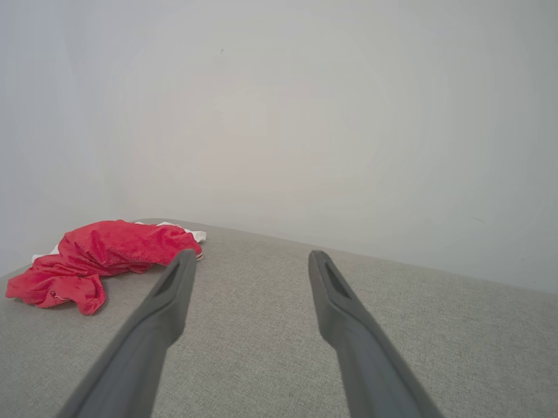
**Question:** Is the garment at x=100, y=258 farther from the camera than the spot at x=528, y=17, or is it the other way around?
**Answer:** spot at x=528, y=17

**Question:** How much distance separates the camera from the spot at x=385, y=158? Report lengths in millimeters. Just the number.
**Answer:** 553

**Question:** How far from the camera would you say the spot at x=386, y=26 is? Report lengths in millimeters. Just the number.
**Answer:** 477

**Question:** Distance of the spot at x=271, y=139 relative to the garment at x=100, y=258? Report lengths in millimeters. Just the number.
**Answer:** 407

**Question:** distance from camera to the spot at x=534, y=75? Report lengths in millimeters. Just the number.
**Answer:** 435

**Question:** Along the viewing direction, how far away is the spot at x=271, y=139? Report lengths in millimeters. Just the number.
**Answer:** 624

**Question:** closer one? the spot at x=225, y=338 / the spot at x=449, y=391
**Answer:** spot at x=449, y=391

